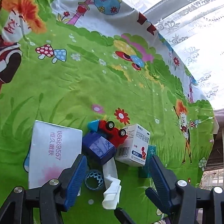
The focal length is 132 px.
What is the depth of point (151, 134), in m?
0.32
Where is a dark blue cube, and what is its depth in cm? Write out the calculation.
Location: (98, 148)
Edges: (90, 157), (105, 138)
Size in the image = sqrt((105 - 90)^2 + (157 - 138)^2) = 24 px
Actual size: about 3.4 cm
Distance = focal length * actual size / size in the image = 132 * 3.4 / 24 = 18.7 cm
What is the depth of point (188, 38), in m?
0.44
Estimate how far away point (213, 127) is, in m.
0.49
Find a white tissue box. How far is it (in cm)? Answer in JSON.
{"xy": [51, 151], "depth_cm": 13.5}
